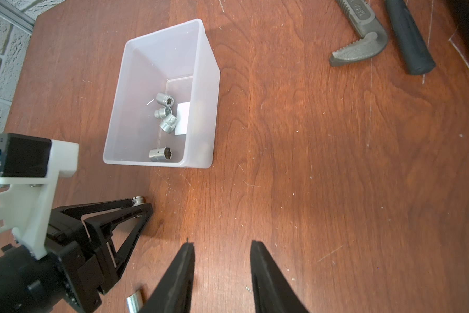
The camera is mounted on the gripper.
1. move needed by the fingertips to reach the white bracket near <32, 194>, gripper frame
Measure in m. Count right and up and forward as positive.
[-0.149, 0.000, 0.045]
